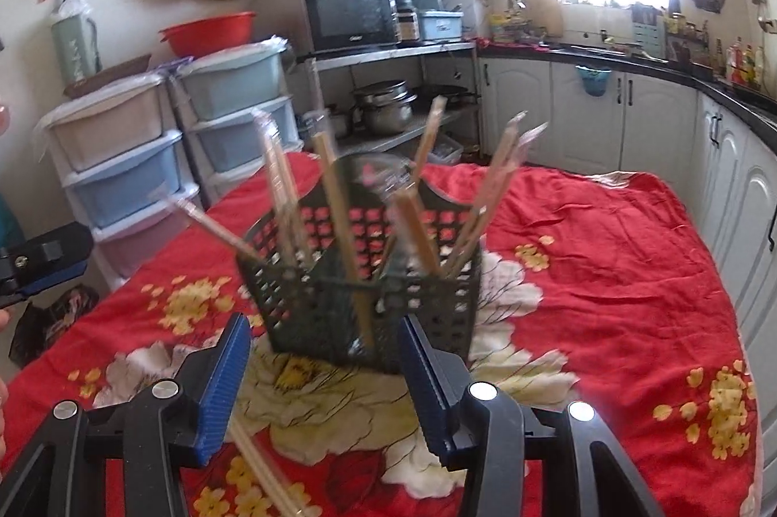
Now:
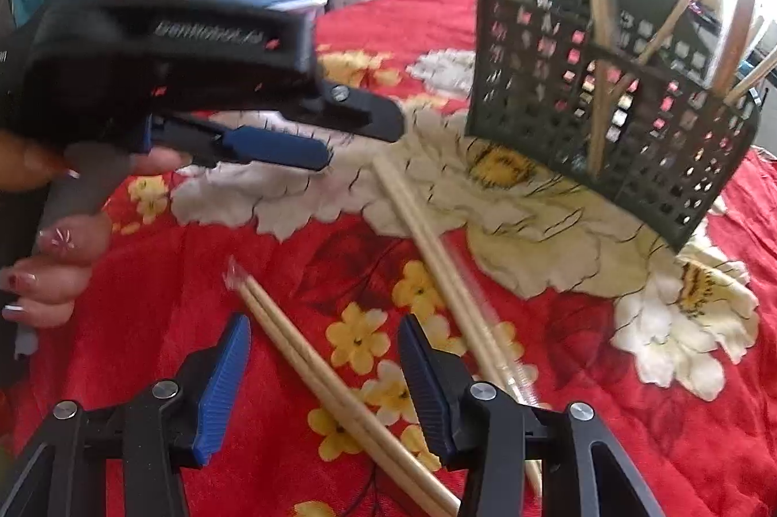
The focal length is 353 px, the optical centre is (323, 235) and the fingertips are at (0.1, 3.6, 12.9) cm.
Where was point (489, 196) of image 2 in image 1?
[285, 399]
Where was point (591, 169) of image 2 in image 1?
[363, 353]
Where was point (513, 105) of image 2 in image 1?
[292, 327]
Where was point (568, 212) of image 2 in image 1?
[342, 396]
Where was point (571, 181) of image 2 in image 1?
[346, 370]
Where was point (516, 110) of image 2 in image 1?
[298, 329]
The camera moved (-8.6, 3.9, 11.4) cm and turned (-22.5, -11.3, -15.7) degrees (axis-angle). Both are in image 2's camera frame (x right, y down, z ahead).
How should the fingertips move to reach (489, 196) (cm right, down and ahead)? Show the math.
In image 1: (285, 399)
Lens distortion: too large to triangulate
Depth by eye: about 17.8 cm
Right of the camera: about 9.2 cm
Down from the camera: about -2.2 cm
From the fingertips = (right, down, depth) - fingertips = (9.2, -2.2, 17.8) - (0.1, 3.6, 12.9) = (9.1, -5.8, 4.9) cm
Between the fingers? no
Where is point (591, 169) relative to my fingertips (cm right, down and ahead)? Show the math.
In image 1: (363, 353)
Lens distortion: too large to triangulate
Depth by eye: about 16.3 cm
Right of the camera: about 16.0 cm
Down from the camera: about -4.0 cm
From the fingertips = (right, down, depth) - fingertips = (16.0, -4.0, 16.3) - (0.1, 3.6, 12.9) = (15.9, -7.6, 3.4) cm
Between the fingers? no
